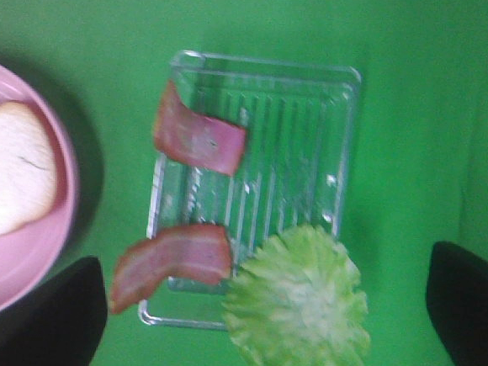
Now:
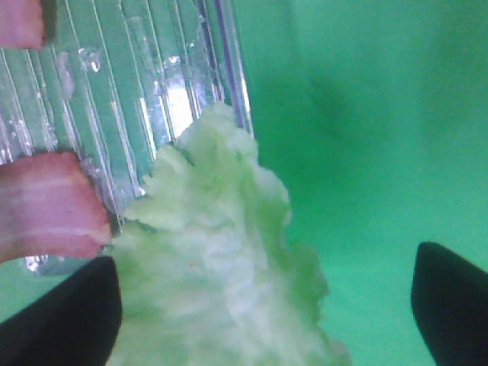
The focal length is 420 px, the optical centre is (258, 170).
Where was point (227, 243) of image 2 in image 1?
[305, 290]
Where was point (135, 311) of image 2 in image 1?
[251, 314]
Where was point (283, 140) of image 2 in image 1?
hidden
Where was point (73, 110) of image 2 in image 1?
[231, 207]
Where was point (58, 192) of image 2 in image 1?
[210, 245]
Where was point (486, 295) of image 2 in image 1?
on the gripper
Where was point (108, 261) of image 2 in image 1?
on the gripper
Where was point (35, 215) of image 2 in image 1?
[193, 254]
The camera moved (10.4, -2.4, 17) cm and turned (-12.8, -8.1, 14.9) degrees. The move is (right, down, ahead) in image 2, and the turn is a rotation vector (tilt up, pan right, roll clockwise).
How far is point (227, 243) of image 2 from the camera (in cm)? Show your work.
Match in image 1: (305, 290)
Lens distortion: small
Corrected for the turn = (305, 290) rotated by (12.8, 8.1, -14.9) degrees = (381, 172)
Shift in x = 381 - 227 = 154 px
Pixels from centre = 381 - 258 = 123 px
Depth = (focal length * move right - pixels from centre * move ahead) / shift = (420 * 10.4 - 123 * 17) / 154 = (4368 - 2091) / 154 = 2277 / 154 = 14.8 cm
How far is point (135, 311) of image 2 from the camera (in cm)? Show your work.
Match in image 1: (251, 314)
Lens distortion: small
Corrected for the turn = (251, 314) rotated by (12.8, 8.1, -14.9) degrees = (333, 207)
Shift in x = 333 - 135 = 198 px
Pixels from centre = 333 - 258 = 75 px
Depth = (focal length * move right - pixels from centre * move ahead) / shift = (420 * 10.4 - 75 * 17) / 198 = (4368 - 1275) / 198 = 3093 / 198 = 15.6 cm
